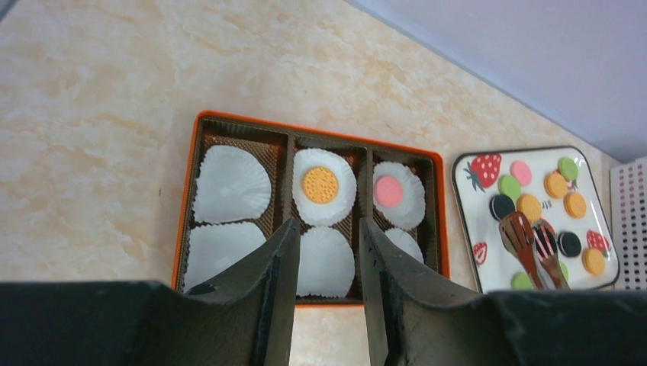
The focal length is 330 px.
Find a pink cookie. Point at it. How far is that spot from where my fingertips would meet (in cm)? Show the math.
Where the fingertips would meet: pixel (328, 226), depth: about 14.9 cm
Pink cookie: pixel (387, 192), depth: about 46.3 cm
Ahead = object depth - fingertip depth = 46.3 - 14.9 = 31.4 cm
Right of the fingertips: about 8.2 cm
Down from the fingertips: about -0.6 cm
Straight-line distance = sqrt(ahead^2 + right^2 + down^2) = sqrt(31.4^2 + 8.2^2 + (-0.6)^2) = 32.5 cm
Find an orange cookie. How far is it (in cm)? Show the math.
Location: (320, 183)
Edge pixels: (301, 185), (338, 185)
Size in the image = 338 - 301 = 37 px
True size: about 4.8 cm
Distance = focal length * true size / size in the image = 330 * 4.8 / 37 = 42.8 cm
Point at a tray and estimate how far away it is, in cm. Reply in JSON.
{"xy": [495, 270], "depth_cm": 51.4}
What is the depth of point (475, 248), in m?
0.509
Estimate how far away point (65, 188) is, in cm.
33.2
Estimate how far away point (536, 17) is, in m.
0.487
